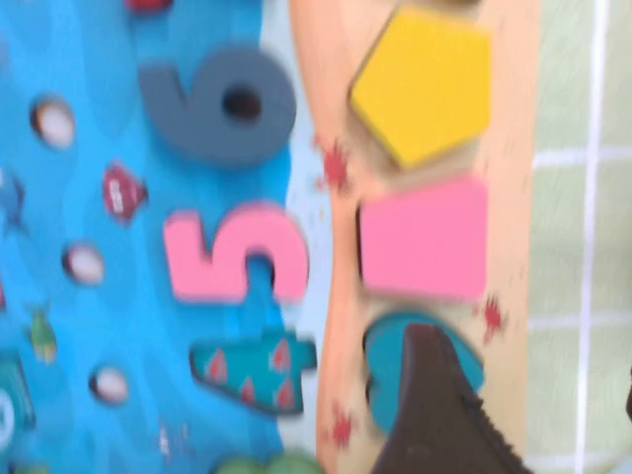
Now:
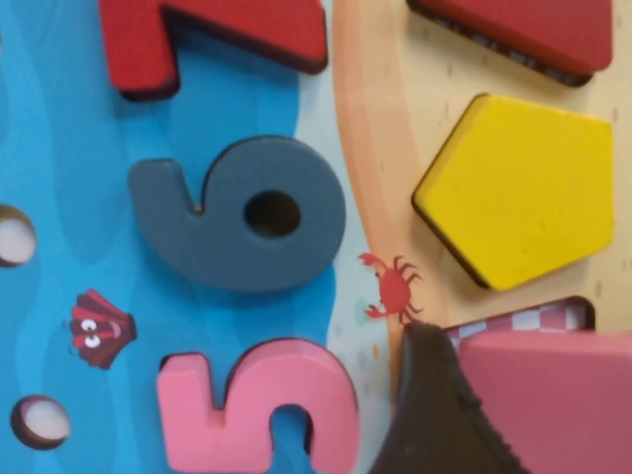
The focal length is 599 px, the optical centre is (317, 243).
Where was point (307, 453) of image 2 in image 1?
[272, 288]
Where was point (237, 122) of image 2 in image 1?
[217, 32]
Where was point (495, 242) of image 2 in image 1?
[407, 125]
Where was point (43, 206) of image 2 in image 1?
[78, 97]
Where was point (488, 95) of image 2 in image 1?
[402, 10]
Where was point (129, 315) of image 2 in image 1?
[143, 180]
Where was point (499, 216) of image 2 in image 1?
[410, 105]
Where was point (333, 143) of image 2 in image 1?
[289, 49]
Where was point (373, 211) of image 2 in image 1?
[320, 103]
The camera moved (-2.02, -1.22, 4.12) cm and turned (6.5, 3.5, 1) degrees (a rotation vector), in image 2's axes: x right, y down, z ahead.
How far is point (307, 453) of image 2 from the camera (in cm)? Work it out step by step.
Match in image 1: (272, 288)
Lens distortion: small
With the camera's turn undone = (272, 288) rotated by (-6.5, -3.5, -1) degrees = (235, 359)
Parallax in y = 359 - 453 = -94 px
Pixels from centre = 359 - 243 = 116 px
Depth = (focal length * move down - pixels from centre * move ahead) / parallax = (599 * (-1.22) - 116 * 4.12) / (-94) = (-730.78 - 477.92) / (-94) = -1208.7 / (-94) = 12.9 cm
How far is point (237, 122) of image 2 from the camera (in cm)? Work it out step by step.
Match in image 1: (217, 32)
Lens distortion: small
With the camera's turn undone = (217, 32) rotated by (-6.5, -3.5, -1) degrees = (180, 106)
Parallax in x = 180 - 237 = -57 px
Pixels from centre = 180 - 317 = -137 px
Depth = (focal length * move right - pixels from centre * move ahead) / parallax = (599 * (-2.02) - (-137) * 4.12) / (-57) = (-1209.98 - (-564.44)) / (-57) = -645.54 / (-57) = 11.3 cm
